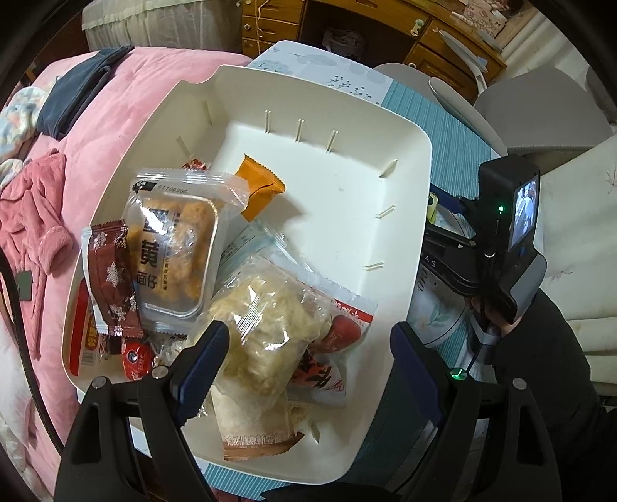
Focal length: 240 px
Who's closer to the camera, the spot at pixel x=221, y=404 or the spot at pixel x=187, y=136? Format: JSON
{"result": "spot at pixel x=221, y=404"}

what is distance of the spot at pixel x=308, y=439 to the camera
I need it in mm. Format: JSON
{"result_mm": 175}

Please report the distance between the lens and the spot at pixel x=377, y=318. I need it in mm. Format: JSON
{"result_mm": 179}

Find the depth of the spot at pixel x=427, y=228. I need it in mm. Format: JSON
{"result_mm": 196}

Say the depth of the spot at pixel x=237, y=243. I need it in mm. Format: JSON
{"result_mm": 189}

